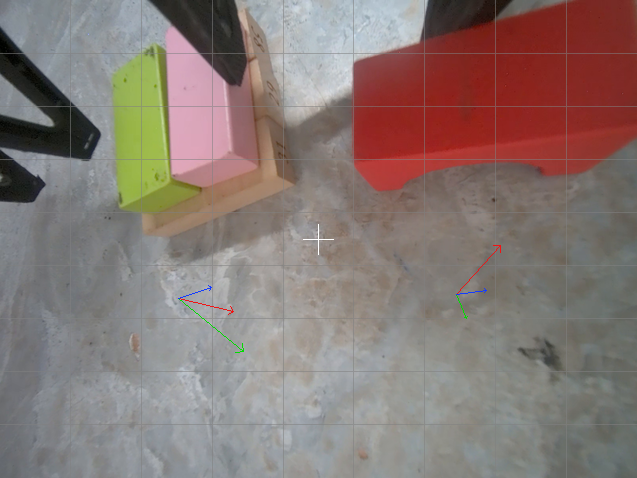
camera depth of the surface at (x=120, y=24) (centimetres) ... 17.8
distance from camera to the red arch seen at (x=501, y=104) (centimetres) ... 6.1
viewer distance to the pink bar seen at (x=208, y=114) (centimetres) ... 9.6
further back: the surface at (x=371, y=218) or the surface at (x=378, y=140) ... surface at (x=371, y=218)
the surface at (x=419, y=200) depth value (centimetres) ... 9.1
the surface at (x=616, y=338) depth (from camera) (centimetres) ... 6.9
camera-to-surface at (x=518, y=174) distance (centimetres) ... 7.9
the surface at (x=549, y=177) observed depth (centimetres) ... 7.6
